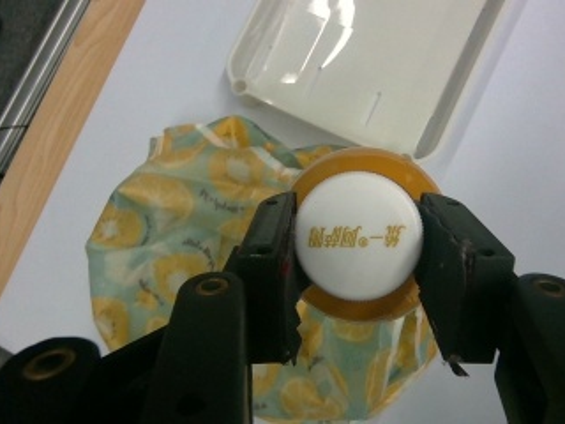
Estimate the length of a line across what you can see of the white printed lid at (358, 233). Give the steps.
True size ≈ 3.2 cm
Opposite edges: (358, 172), (358, 299)
Size in pixels = 299 - 172 = 127 px
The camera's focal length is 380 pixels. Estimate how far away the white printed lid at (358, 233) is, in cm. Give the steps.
Distance = focal length * true size / size in pixels = 380 * 3.2 / 127 = 9.6 cm
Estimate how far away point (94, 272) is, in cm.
28.6
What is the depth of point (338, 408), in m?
0.272
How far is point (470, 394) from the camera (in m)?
0.347
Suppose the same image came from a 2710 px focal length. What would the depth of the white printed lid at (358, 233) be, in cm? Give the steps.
Distance = focal length * true size / size in pixels = 2710 * 3.2 / 127 = 68.3 cm
